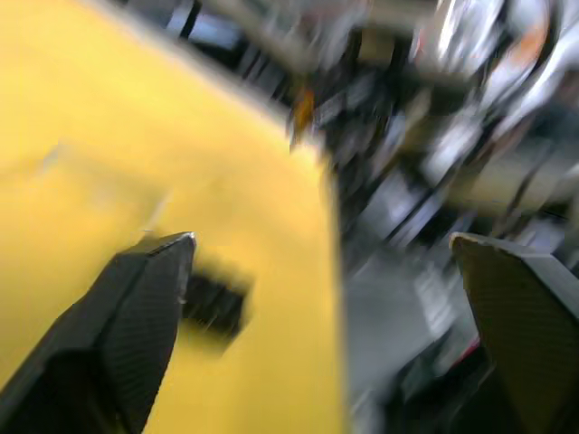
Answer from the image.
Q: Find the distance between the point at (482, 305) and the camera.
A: 0.084 m
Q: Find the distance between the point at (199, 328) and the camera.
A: 0.240 m
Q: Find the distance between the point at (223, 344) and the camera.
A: 0.251 m
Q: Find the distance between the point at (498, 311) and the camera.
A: 0.078 m
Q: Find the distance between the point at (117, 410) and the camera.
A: 0.061 m
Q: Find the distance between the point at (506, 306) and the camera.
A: 0.075 m
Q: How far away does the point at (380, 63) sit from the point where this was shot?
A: 0.184 m
